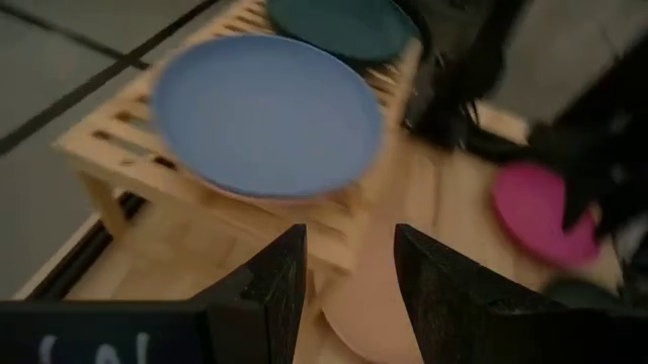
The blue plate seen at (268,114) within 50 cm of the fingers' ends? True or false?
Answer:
True.
